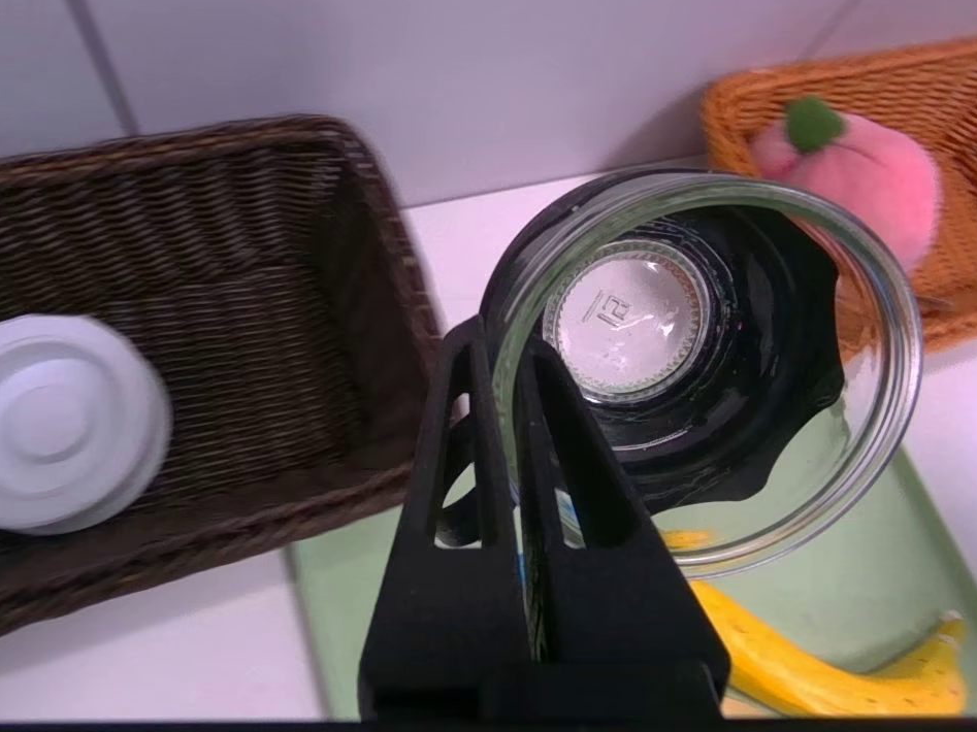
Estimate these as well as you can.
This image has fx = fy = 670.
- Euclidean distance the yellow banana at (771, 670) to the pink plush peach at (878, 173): 26.7 centimeters
